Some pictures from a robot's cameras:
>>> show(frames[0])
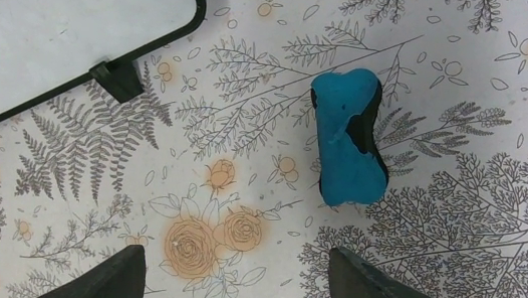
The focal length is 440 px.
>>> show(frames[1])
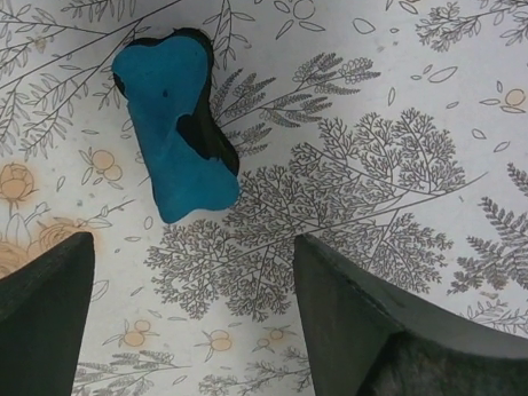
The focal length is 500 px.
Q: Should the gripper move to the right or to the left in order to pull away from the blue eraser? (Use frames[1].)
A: right
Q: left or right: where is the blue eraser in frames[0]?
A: right
